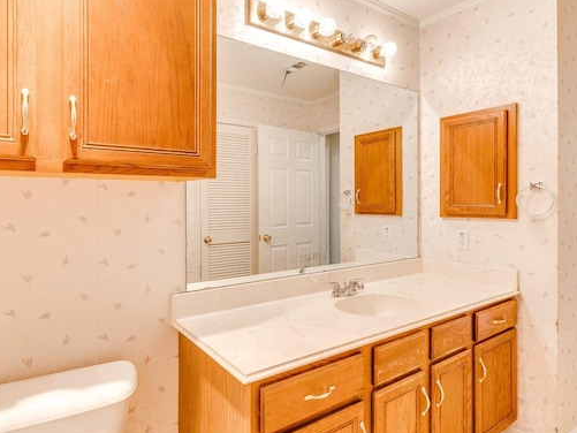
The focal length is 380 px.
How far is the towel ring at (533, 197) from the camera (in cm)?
190.4
